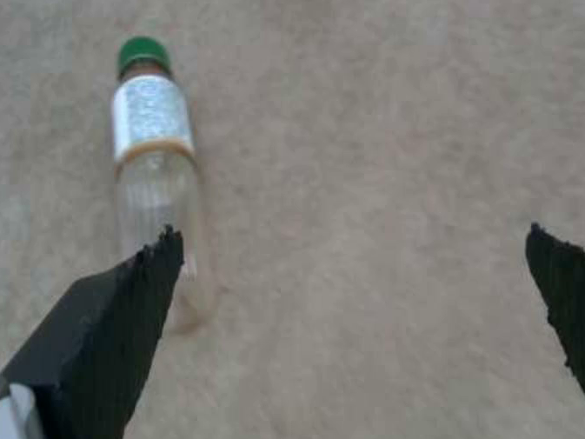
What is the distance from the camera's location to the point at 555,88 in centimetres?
31.7

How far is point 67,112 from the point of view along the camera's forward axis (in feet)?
1.238

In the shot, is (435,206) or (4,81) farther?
(4,81)

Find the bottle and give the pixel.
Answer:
(153, 169)

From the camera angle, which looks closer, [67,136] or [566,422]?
[566,422]

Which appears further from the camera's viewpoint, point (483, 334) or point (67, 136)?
point (67, 136)

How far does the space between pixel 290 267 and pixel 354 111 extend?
0.110 m

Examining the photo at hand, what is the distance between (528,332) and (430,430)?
78mm

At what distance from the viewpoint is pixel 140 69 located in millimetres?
318

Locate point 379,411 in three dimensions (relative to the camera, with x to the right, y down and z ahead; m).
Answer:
(0.052, 0.086, 0.247)

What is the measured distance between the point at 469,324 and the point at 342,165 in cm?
12.4

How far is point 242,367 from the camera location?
27.0 centimetres

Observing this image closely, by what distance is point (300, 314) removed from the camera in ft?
0.912

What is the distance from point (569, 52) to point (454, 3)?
0.323ft

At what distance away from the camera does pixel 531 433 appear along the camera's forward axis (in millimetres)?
229

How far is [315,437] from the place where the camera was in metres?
0.247

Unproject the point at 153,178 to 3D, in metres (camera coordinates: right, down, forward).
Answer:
(-0.092, -0.020, 0.291)

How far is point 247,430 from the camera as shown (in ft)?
0.834
